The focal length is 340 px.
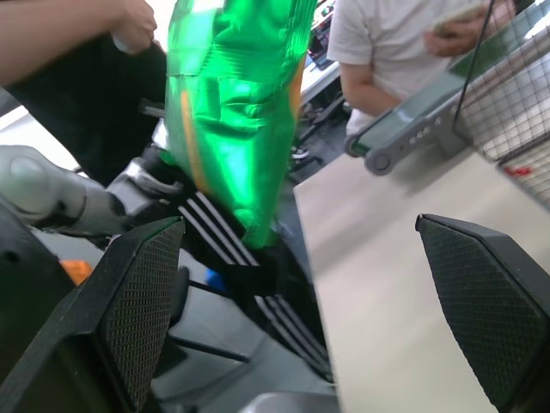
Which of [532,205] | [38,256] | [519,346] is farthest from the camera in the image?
[532,205]

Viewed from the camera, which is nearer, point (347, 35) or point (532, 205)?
point (532, 205)

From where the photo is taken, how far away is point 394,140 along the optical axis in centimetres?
43.3

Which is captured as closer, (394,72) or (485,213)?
(485,213)

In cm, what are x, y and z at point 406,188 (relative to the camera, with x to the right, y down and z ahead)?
(18.4, -2.7, 46.6)

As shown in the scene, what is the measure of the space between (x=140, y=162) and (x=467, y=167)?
15.47 inches

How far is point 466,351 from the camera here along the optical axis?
0.259ft

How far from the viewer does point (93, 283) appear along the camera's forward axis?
0.064 m

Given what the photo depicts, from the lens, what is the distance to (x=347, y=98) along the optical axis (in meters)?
0.922

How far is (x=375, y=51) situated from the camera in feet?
2.820

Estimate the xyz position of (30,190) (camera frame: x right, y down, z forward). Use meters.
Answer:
(-0.201, -0.014, 0.275)

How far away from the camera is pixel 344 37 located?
84.8 centimetres

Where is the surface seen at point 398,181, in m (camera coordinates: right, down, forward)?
(0.181, -0.037, 0.489)

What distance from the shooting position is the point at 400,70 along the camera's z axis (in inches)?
34.75

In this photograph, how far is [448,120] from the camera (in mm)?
429

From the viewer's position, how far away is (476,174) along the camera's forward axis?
39.8 cm

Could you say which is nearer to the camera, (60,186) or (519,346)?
(519,346)

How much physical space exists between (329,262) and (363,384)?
17.9 cm

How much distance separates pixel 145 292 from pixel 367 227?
16.20 inches

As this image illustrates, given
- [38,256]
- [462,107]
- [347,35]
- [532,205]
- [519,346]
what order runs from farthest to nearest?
[347,35]
[462,107]
[532,205]
[38,256]
[519,346]

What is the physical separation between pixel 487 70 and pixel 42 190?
0.509m

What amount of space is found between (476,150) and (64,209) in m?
0.473

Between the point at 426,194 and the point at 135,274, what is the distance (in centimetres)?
42.5
